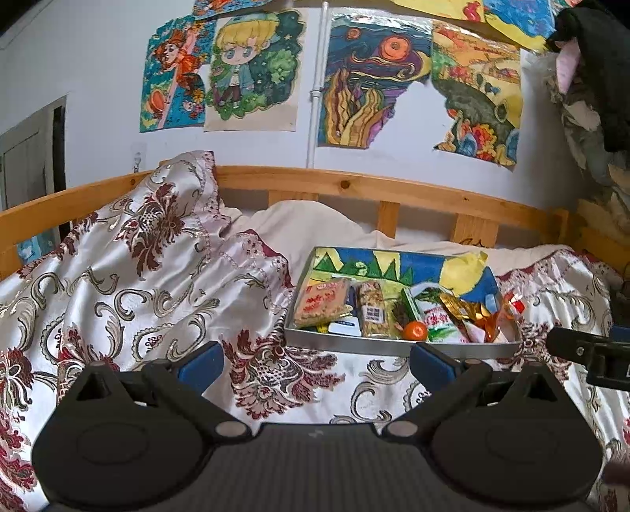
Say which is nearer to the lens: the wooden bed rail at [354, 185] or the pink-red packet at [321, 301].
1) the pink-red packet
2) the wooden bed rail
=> 1
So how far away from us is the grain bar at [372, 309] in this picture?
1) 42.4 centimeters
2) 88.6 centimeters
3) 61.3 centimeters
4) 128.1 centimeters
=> 1
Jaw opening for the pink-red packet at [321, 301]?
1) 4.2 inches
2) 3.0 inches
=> 2
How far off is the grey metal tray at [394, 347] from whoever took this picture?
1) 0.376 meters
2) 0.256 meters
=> 1
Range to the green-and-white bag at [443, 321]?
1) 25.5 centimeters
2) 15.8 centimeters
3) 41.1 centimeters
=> 3
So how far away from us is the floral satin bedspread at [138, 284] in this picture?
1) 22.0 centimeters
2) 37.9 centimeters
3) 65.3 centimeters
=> 2
